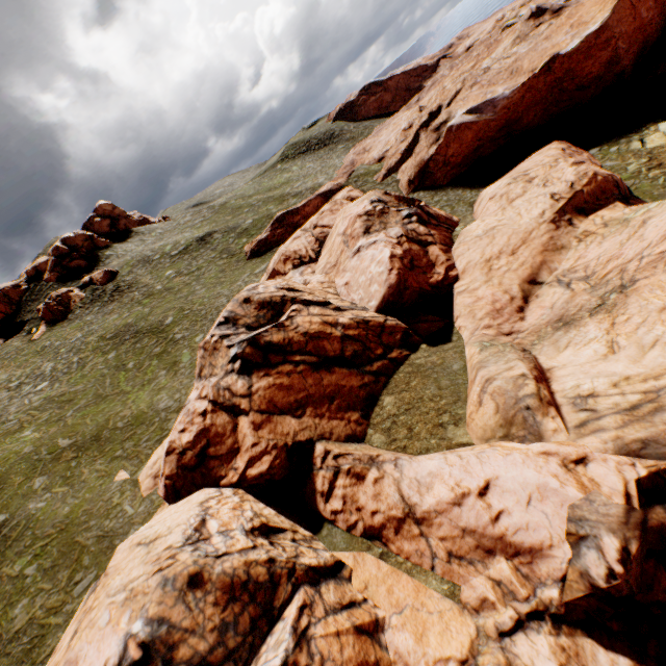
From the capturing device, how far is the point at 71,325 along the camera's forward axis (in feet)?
155

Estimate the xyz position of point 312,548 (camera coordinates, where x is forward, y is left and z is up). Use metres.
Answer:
(14.05, 0.86, -9.11)

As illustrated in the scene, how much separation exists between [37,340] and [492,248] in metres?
57.2

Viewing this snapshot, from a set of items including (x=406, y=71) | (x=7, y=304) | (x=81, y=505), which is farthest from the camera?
(x=406, y=71)

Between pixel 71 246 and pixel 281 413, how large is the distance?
59.5 meters

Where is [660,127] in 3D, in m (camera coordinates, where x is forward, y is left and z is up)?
(29.38, -28.87, 18.13)

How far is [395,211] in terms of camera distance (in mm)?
27812

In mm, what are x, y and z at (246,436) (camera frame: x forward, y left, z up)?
(17609, 4595, -5475)

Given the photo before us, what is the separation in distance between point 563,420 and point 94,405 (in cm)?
3532

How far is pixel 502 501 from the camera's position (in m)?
12.6

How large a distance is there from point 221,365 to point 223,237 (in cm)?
3723

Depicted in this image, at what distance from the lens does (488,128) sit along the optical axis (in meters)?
35.8

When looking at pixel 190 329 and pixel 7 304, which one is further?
pixel 7 304

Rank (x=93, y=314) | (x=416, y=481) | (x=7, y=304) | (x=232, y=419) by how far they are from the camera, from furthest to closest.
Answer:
(x=7, y=304) → (x=93, y=314) → (x=232, y=419) → (x=416, y=481)

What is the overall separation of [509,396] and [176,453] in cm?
1670

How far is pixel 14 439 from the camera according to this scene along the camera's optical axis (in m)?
28.6

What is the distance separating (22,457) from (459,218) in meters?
42.8

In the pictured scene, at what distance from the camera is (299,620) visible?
36.0 ft

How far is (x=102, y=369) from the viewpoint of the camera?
115 ft

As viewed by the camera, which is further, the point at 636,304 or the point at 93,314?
the point at 93,314

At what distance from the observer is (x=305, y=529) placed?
16.0 metres

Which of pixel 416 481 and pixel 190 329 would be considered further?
pixel 190 329

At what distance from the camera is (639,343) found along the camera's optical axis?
14.2 m
